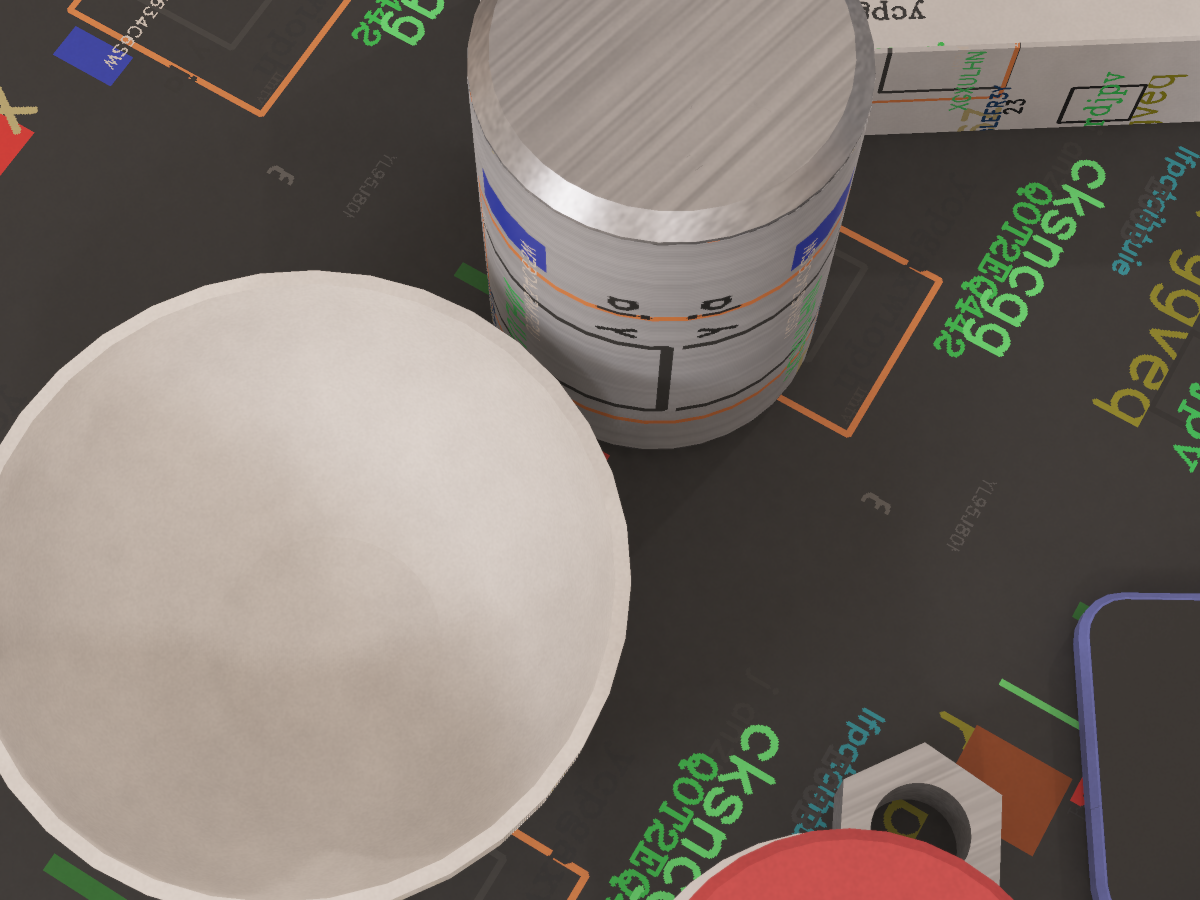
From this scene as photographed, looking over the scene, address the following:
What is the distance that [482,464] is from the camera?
1.418 feet

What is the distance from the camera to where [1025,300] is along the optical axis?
46.9cm

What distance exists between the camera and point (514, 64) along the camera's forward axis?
363 millimetres

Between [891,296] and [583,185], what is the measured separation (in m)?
0.134

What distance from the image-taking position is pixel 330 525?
44.4 cm

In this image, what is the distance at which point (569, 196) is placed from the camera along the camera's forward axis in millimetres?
356

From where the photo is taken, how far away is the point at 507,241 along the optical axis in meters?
0.390

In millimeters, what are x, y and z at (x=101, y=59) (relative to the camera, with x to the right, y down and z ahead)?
(-120, -94, 490)

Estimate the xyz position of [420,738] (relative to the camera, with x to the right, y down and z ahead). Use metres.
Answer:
(-0.038, 0.060, 0.427)

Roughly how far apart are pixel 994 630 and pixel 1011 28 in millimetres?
133

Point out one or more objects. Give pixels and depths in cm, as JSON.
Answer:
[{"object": "can", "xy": [666, 196], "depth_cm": 35.4}]

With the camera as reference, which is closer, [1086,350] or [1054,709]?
[1054,709]

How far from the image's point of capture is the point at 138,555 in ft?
1.417

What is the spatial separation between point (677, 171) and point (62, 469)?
0.475ft

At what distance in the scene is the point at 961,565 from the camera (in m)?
0.446

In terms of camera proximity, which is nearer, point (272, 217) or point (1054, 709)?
point (1054, 709)

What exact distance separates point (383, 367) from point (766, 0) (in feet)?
0.381

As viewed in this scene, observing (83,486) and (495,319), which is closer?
(83,486)
